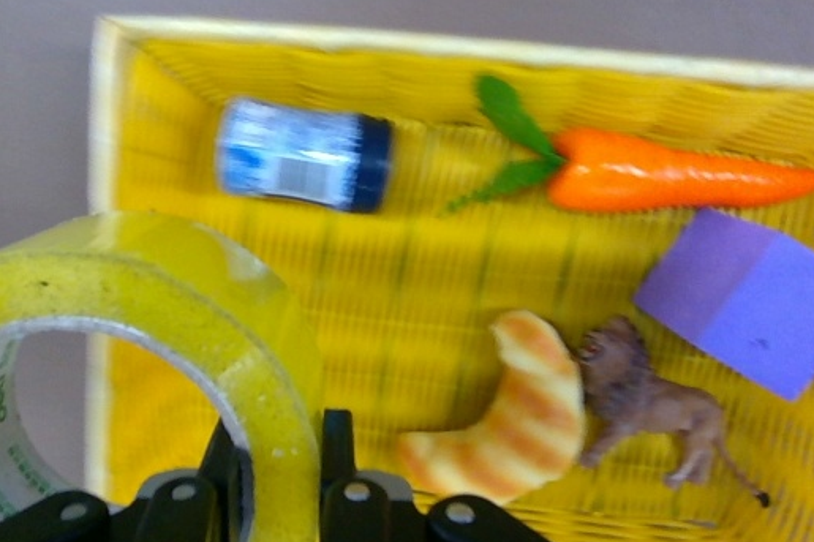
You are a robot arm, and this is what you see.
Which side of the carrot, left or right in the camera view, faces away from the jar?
right

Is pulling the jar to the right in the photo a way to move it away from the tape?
yes

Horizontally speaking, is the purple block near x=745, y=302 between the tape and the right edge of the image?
yes

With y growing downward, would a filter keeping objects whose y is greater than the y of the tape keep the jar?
no

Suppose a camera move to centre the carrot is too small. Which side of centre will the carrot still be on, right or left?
right

